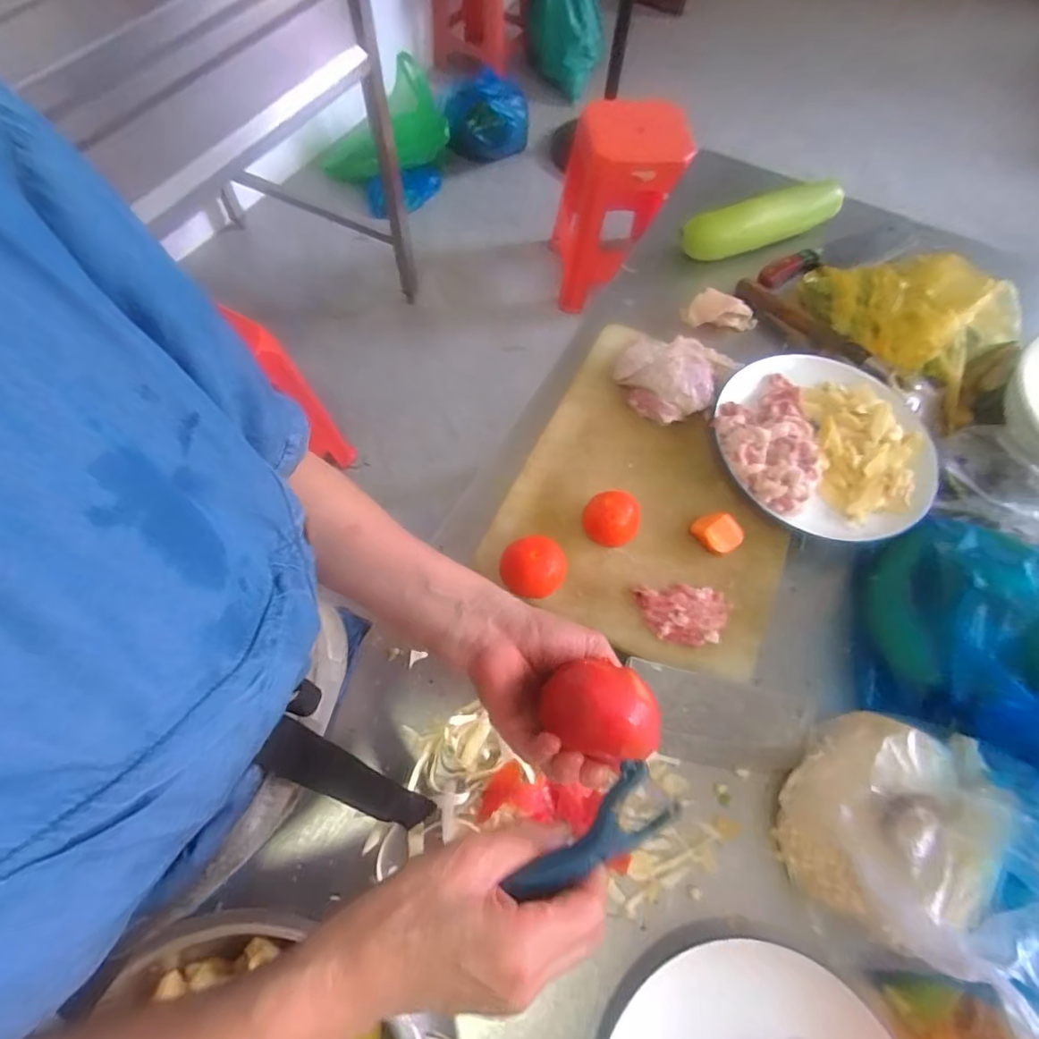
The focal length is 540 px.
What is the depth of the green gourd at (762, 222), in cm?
77.8
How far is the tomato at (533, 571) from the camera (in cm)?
53.0
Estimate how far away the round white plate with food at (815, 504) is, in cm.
60.8
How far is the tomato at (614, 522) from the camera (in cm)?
56.0
